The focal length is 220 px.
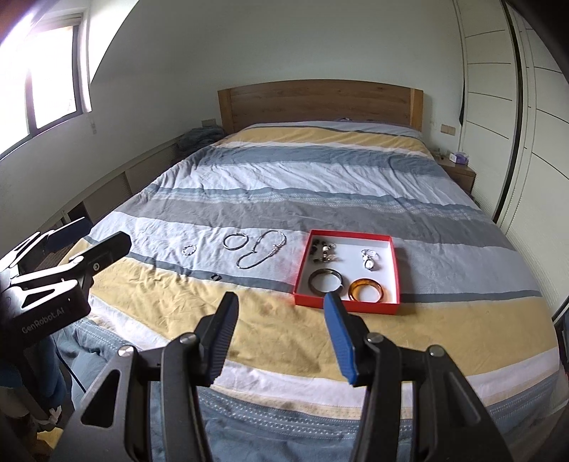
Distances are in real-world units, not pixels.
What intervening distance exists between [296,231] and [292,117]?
5.077 ft

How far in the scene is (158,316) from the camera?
1.327 ft

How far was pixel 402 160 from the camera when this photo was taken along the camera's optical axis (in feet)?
3.543

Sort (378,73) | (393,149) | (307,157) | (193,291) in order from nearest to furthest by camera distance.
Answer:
(193,291)
(307,157)
(393,149)
(378,73)

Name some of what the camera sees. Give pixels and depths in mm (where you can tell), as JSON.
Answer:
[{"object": "small bracelet", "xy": [189, 249]}, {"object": "necklace", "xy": [263, 248]}, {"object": "dark bangle", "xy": [311, 279]}, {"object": "ring", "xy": [215, 277]}, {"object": "amber bangle", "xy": [351, 290]}, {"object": "watch", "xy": [369, 261], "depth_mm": 480}]

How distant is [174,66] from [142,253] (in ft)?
6.924

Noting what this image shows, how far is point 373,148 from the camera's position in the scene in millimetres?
1257

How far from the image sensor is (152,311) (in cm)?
41.2

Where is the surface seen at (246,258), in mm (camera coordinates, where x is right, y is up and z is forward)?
(-85, -49, 530)

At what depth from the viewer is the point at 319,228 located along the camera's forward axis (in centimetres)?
59.8

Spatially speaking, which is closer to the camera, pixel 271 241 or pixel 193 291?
pixel 193 291

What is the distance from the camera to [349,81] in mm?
1423

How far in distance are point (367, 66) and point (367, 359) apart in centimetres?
208.3

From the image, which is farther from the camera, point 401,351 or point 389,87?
point 389,87

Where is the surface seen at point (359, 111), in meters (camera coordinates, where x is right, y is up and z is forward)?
(0.663, 1.096, 1.554)

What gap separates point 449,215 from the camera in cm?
60.2

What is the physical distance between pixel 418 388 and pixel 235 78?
89.87 inches

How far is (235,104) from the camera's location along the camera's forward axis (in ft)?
5.764
